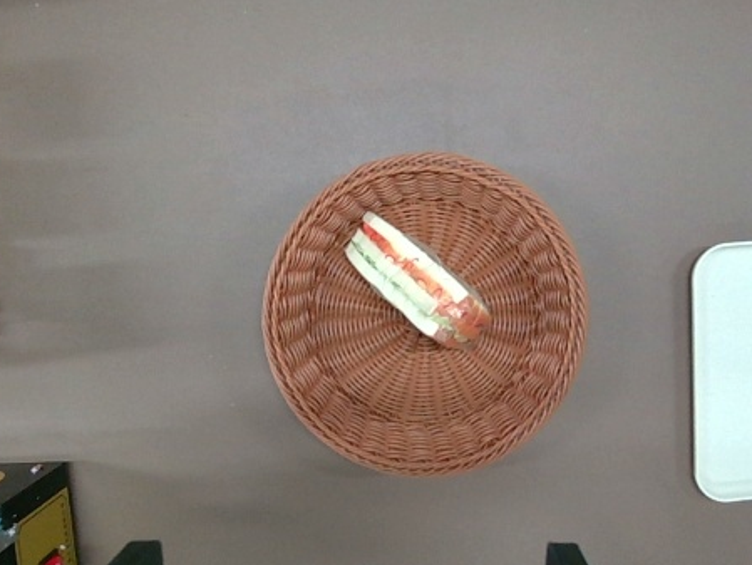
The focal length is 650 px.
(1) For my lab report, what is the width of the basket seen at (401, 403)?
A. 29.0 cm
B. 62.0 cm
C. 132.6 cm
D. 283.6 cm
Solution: A
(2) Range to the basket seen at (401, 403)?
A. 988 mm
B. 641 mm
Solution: B
